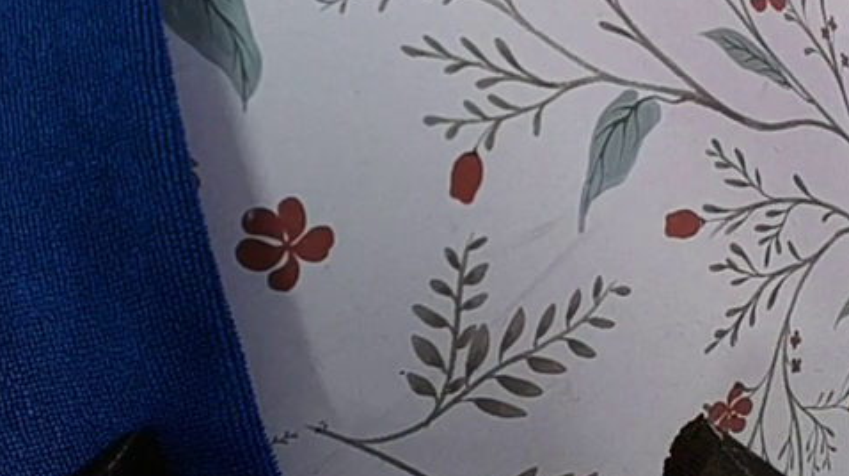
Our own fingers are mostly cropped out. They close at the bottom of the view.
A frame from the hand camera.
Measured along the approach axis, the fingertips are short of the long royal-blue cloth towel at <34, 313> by 0.6 centimetres.
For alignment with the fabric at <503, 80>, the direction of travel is right.
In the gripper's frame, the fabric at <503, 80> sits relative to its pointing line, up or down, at 5.0 centimetres up.
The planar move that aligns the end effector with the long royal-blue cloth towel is 6.6 centimetres left and 2.5 centimetres up.
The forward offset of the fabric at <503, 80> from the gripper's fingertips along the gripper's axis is 5.2 centimetres.
